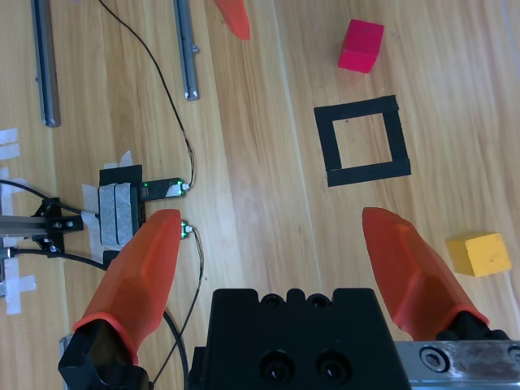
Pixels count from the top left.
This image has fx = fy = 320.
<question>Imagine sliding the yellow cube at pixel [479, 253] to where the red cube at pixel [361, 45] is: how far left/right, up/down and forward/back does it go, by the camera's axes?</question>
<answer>left: 11.7 centimetres / up: 23.6 centimetres / forward: 2.7 centimetres</answer>
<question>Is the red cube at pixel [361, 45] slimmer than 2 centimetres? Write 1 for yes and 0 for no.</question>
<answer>0</answer>
